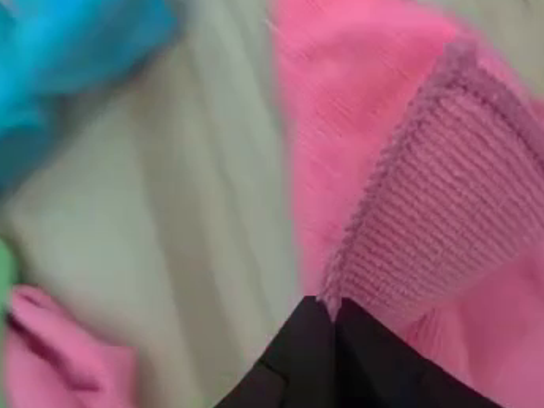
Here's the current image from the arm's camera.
[request] How far are point column 282, row 30 and the pink towel near column 418, row 242 from each other?
[reply] Approx. 6.5 inches
[request] In terms of depth, which comes first from the camera: the pink towel near column 418, row 242 or point column 312, row 51?
[reply] The pink towel near column 418, row 242
[request] Tell me the distance from the camera to point column 105, row 49.
[reply] Approx. 11.1 inches
[request] Distance from camera to point column 171, row 26: does it exceed 20 inches? True or false?
[reply] False
[request] For this image, determine the depth of point column 163, row 342.
[reply] Approx. 10.7 inches
[request] Between point column 320, row 102 and point column 163, row 342, what's the distance?
[reply] Approx. 5.9 inches
[request] Camera distance of point column 366, row 160?
[reply] Approx. 8.8 inches
[request] Checking: how far is point column 282, row 30 from my camera right now?
[reply] Approx. 10.1 inches
